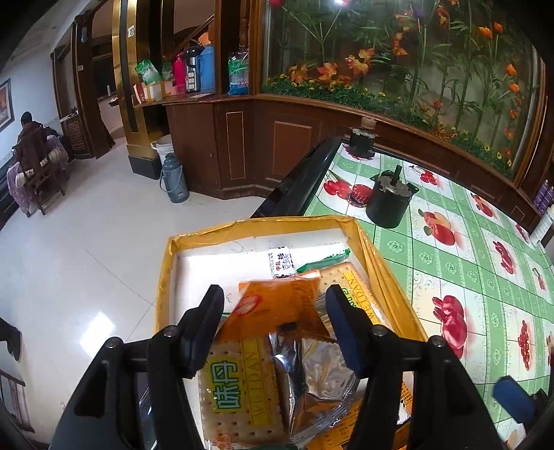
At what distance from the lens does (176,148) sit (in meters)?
1.353

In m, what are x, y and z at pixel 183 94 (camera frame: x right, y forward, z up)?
(-0.679, 1.220, 1.019)

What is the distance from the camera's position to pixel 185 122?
1168 mm

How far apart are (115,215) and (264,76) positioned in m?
1.519

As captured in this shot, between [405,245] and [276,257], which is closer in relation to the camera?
[276,257]

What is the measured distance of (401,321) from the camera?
0.474ft

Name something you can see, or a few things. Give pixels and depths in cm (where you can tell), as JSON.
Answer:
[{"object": "fruit-print tablecloth", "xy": [467, 277]}, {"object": "yellow box", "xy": [377, 262], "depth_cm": 17.8}, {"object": "orange packet", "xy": [277, 304], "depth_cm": 13.8}]

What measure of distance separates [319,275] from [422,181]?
0.398 m

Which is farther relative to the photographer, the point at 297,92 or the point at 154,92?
the point at 154,92

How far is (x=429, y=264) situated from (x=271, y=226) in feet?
0.719

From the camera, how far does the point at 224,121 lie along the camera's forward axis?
44.55 inches

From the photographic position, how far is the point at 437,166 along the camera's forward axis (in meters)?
0.908

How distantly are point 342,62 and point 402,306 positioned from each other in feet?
3.885

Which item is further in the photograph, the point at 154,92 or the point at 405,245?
the point at 154,92

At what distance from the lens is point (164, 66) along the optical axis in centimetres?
116.5

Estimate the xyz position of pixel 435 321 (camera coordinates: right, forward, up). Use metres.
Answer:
(0.180, 0.173, -0.100)

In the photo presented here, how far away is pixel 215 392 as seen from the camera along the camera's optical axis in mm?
95

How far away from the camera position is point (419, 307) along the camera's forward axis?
0.187 meters
